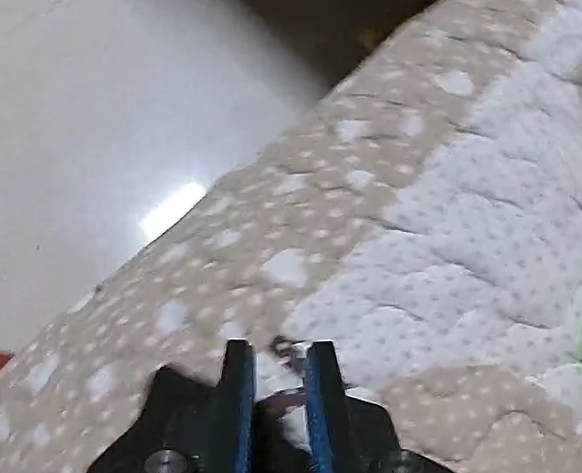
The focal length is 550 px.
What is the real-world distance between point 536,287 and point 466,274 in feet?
0.070

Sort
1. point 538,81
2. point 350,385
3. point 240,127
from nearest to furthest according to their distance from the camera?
point 350,385 < point 538,81 < point 240,127

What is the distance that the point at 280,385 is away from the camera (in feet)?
0.479

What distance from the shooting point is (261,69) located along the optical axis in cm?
59.6

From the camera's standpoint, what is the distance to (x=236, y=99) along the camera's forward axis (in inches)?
22.91

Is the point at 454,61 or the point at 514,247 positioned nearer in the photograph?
the point at 514,247

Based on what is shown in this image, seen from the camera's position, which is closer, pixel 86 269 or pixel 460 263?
pixel 460 263

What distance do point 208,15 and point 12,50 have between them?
10.28 inches

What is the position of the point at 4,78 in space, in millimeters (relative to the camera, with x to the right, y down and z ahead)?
(-355, -194, 596)

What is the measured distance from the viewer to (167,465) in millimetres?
78

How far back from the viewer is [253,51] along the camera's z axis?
1.986 feet

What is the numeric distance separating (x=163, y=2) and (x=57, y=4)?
0.152m

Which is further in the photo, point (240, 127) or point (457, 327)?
point (240, 127)

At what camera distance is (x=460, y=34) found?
20.7 cm

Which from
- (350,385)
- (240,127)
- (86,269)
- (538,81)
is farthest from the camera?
(240,127)

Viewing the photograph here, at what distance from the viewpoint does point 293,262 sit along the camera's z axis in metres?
0.167

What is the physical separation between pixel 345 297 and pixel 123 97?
505mm

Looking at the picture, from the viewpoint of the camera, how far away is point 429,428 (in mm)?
134

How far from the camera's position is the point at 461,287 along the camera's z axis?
150mm

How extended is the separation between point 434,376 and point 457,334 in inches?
0.53

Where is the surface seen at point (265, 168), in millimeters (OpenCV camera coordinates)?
(-10, -26, 210)

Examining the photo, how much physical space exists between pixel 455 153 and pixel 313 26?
1.640 ft

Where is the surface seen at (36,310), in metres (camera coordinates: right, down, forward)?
(-0.251, 0.075, 0.498)
